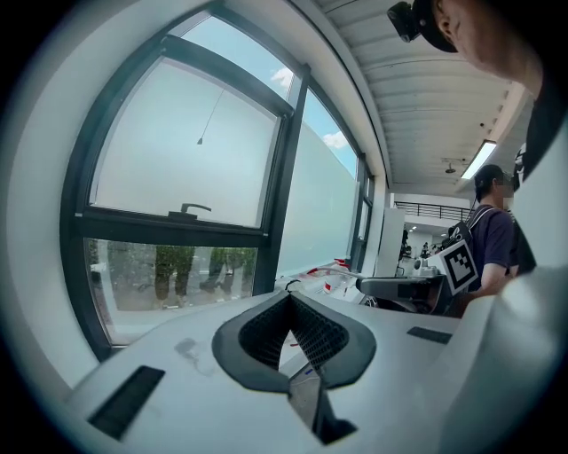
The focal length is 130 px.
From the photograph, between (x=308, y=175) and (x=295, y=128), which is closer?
(x=295, y=128)

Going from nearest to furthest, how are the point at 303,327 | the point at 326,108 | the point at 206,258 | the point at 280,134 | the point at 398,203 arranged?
the point at 303,327 < the point at 206,258 < the point at 280,134 < the point at 326,108 < the point at 398,203

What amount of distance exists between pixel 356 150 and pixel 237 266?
2317 mm

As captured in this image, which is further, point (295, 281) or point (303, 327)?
point (295, 281)

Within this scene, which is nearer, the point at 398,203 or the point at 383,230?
the point at 383,230

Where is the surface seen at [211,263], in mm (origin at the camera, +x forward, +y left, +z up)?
(644, 396, -194)

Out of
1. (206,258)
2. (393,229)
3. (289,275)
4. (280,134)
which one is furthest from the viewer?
(393,229)

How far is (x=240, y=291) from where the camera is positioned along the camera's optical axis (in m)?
0.79

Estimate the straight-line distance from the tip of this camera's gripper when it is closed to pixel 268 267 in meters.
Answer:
0.67

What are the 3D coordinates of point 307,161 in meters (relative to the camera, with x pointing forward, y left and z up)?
(1.026, -0.172, 0.538)

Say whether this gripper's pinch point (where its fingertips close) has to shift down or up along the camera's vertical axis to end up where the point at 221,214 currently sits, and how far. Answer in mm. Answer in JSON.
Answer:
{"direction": "up", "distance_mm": 118}

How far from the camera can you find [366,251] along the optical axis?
2626 millimetres

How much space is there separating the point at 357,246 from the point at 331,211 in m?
1.09

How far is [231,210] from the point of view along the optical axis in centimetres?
65.1

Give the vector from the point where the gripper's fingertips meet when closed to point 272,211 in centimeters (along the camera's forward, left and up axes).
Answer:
(62.8, 8.3, 14.2)

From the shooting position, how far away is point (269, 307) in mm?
85

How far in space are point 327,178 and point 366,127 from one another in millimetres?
1034

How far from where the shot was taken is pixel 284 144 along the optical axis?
727 millimetres

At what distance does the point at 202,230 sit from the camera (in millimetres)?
507

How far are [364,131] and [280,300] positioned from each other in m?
2.21

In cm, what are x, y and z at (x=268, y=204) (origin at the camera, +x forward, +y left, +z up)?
(72.4, 9.9, 12.6)

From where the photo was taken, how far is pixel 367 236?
263.9cm

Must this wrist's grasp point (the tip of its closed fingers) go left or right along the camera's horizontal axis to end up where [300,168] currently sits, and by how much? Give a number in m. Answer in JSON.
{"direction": "right", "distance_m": 0.098}

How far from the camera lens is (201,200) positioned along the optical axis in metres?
0.54

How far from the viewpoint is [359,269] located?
2633 mm

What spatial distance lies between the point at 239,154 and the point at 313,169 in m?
0.68

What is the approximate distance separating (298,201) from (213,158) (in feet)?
2.10
